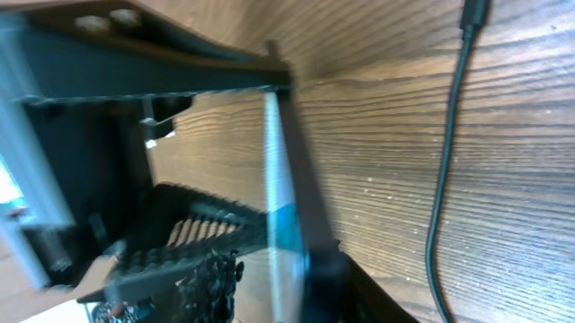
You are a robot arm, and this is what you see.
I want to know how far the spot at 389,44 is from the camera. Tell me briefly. About 7.5 inches.
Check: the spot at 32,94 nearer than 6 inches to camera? yes
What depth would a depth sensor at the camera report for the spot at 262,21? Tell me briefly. Close to 10.9 inches.
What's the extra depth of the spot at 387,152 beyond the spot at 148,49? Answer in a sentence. The spot at 387,152 is 5.0 inches farther back.
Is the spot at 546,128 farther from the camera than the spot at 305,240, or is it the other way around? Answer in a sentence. I think the spot at 546,128.
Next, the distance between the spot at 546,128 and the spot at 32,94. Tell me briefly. Looks like 8.1 inches.
